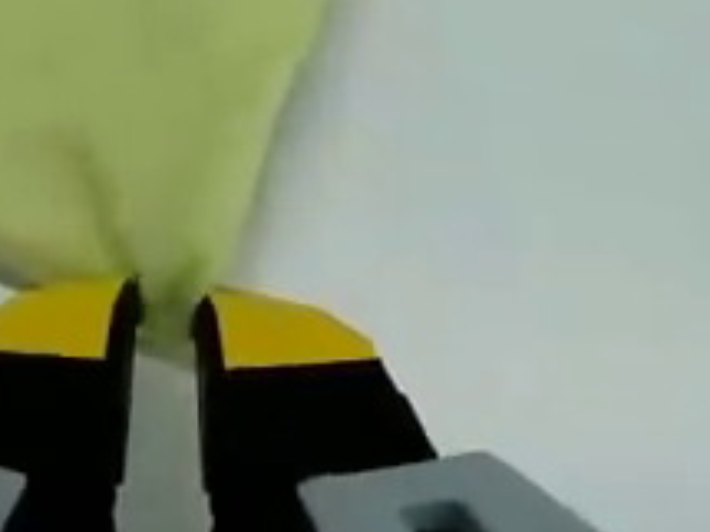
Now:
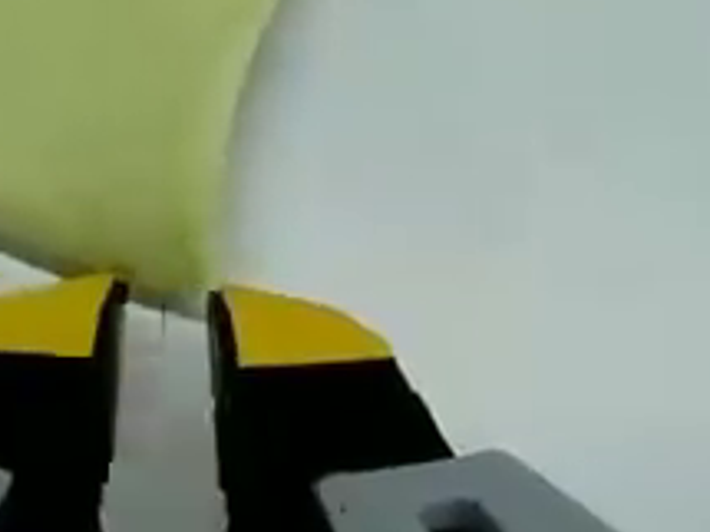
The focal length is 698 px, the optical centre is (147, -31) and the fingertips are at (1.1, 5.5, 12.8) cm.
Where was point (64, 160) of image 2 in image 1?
[68, 198]
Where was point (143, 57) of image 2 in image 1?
[155, 99]
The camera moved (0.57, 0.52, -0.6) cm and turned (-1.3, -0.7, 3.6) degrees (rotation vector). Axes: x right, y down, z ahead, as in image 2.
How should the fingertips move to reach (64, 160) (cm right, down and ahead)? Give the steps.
Same point in image 1: (68, 198)
Lens distortion: too large to triangulate
Estimated depth ≈ 15.2 cm
Right of the camera ≈ -1.9 cm
Down from the camera ≈ 4.3 cm
Offset = (right, down, depth) - fingertips = (-1.9, 4.3, 15.2) - (1.1, 5.5, 12.8) = (-3.0, -1.2, 2.4) cm
If I closed now, would that point be between the fingertips? no
